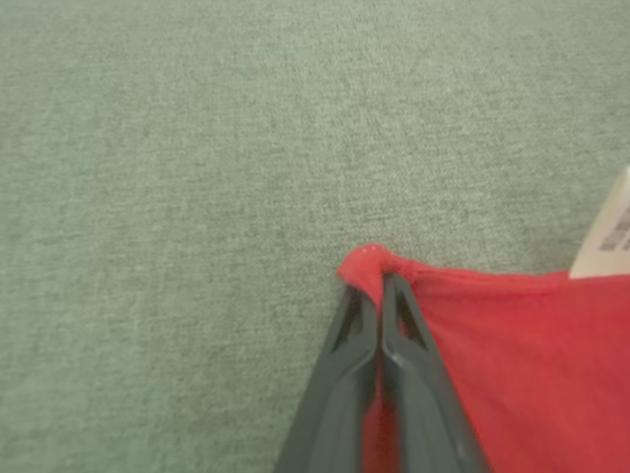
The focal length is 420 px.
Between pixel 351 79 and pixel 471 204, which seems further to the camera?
pixel 351 79

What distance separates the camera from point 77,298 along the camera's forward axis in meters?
0.099

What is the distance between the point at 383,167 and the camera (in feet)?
0.371

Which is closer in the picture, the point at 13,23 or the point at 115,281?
the point at 115,281

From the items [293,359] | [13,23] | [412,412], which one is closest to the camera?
[412,412]

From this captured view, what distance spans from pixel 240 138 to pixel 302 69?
0.035 metres

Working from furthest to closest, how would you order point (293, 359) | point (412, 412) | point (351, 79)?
point (351, 79) → point (293, 359) → point (412, 412)

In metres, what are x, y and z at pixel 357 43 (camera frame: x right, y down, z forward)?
(0.015, -0.065, 0.145)

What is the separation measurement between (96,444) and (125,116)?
9.1cm

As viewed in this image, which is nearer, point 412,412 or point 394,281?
point 412,412

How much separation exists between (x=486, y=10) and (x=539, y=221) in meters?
0.100

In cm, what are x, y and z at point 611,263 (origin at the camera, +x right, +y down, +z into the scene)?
(7.0, 0.6, 9.0)

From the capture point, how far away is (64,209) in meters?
0.113

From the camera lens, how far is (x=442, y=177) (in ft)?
0.361

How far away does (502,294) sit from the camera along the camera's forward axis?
94 mm

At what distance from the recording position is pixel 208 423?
0.271 ft

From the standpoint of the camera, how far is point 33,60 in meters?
0.151

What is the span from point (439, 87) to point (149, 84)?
0.297 feet

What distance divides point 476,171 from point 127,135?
0.098m

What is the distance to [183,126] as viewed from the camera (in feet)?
0.415

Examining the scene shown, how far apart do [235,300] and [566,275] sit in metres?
0.079

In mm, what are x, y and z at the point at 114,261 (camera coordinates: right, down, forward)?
(-47, 6, 104)

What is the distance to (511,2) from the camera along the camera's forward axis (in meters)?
0.161
